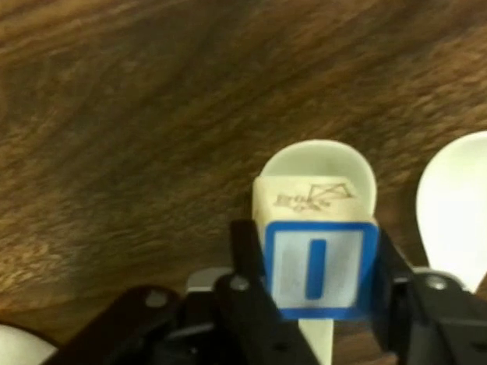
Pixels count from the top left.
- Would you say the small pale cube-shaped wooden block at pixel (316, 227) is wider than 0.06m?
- no
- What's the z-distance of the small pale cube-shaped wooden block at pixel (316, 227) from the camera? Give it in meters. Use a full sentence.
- The picture puts the small pale cube-shaped wooden block at pixel (316, 227) at a depth of 0.148m.
